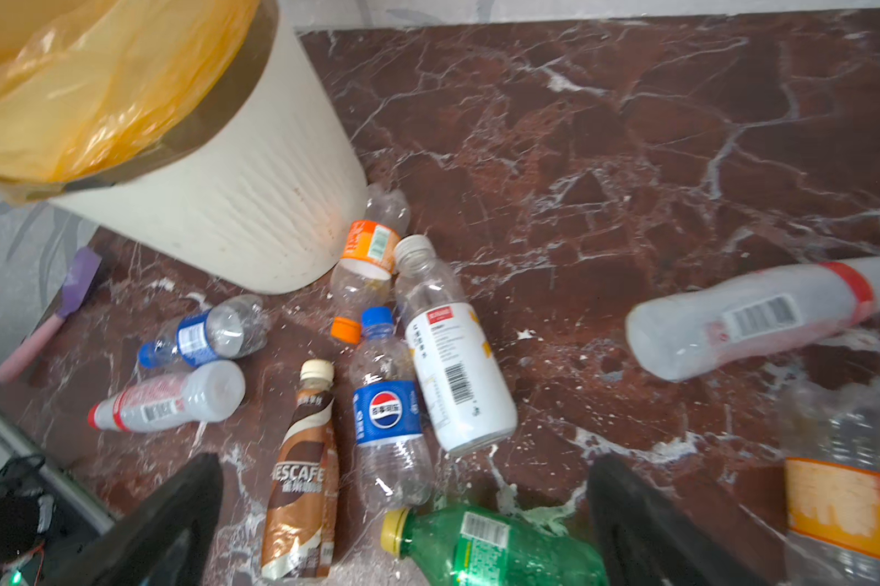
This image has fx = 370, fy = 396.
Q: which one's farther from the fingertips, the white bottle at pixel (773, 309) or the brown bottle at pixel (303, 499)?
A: The white bottle
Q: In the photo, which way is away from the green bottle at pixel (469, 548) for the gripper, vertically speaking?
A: Up
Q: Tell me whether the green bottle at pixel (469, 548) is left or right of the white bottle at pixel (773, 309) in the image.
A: Left
